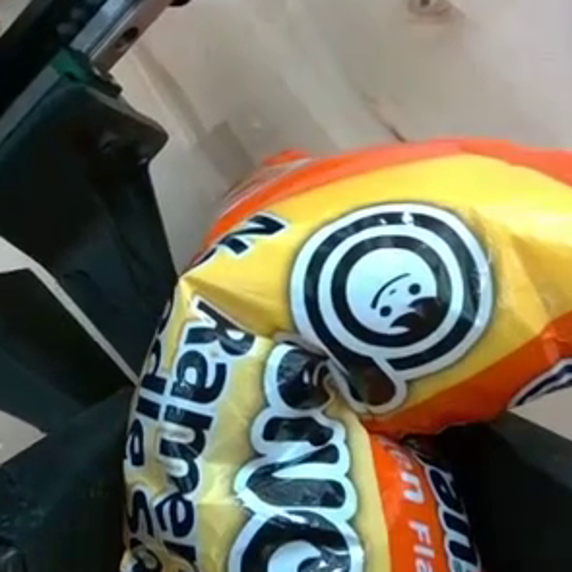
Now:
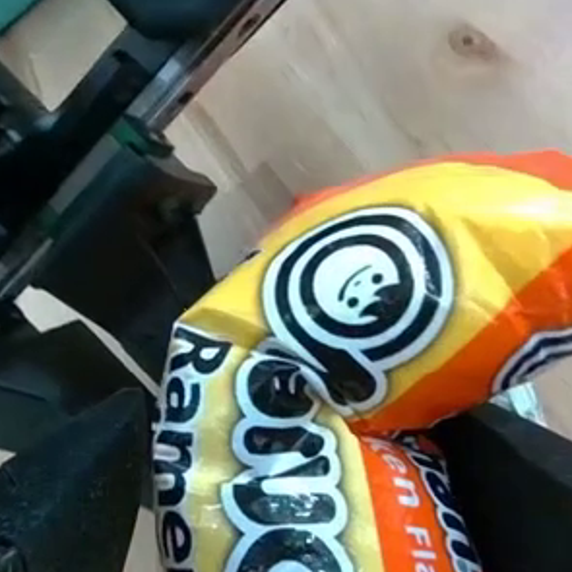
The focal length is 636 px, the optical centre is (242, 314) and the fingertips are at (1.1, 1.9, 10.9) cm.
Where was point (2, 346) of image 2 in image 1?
out of view
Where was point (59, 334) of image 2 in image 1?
[3, 278]
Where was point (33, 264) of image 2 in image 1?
out of view
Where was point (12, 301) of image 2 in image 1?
out of view
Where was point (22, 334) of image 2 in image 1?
out of view
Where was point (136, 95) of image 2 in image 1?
[80, 29]
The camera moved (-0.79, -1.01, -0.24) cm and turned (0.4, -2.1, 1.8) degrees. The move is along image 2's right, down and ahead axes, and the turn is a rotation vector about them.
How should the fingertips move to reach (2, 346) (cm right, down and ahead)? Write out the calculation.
Match in image 1: out of view, so can't triangulate
Estimated depth ≈ 12.7 cm
Right of the camera = (x - centre x) * depth / focal length = (2 - 242) * 12.7 / 636 = -4.8 cm
Down from the camera = (y - centre y) * depth / focal length = (346 - 314) * 12.7 / 636 = 0.6 cm
From the fingertips = (right, down, depth) - fingertips = (-4.8, 0.6, 12.7) - (1.1, 1.9, 10.9) = (-5.9, -1.3, 1.8) cm
Between the fingers? no
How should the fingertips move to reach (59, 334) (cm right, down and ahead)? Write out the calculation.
Match in image 1: (3, 278)
Lens distortion: small
Without the rotation = (3, 278) rotated by (-0.4, 2.1, -1.8) degrees = (28, 290)
Shift in y = 290 - 334 = -44 px
Pixels from centre = 290 - 314 = -24 px
Depth = (focal length * move down - pixels from centre * move ahead) / shift = (636 * (-1.01) - (-24) * (-0.24)) / (-44) = (-642.36 - 5.76) / (-44) = -648.12 / (-44) = 14.7 cm
Right of the camera = (x - centre x) * depth / focal length = (59 - 242) * 14.7 / 636 = -4.2 cm
Down from the camera = (y - centre y) * depth / focal length = (334 - 314) * 14.7 / 636 = 0.5 cm
From the fingertips = (right, down, depth) - fingertips = (-4.2, 0.5, 14.7) - (1.1, 1.9, 10.9) = (-5.3, -1.4, 3.8) cm
Between the fingers? no
